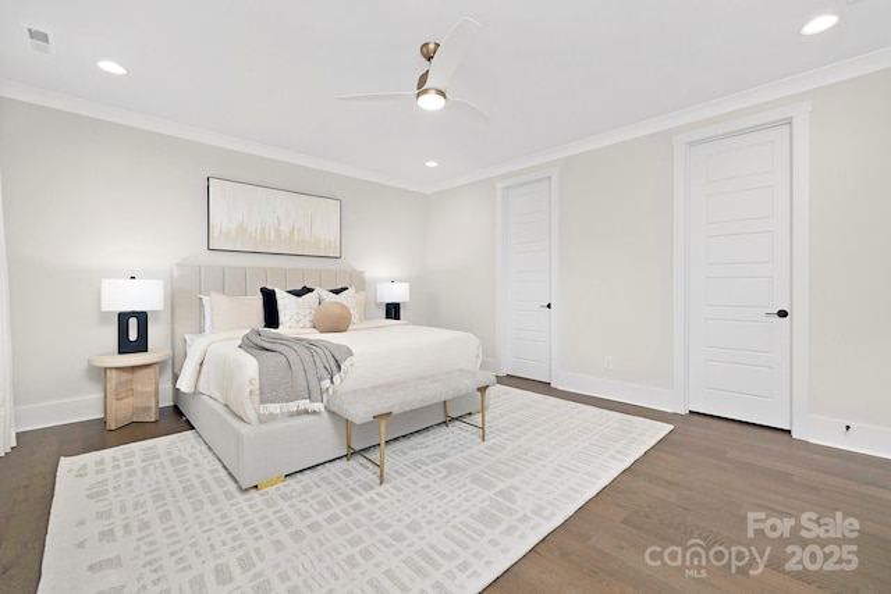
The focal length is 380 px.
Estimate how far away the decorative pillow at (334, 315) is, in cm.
344.7
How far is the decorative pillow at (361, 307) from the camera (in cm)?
446.9
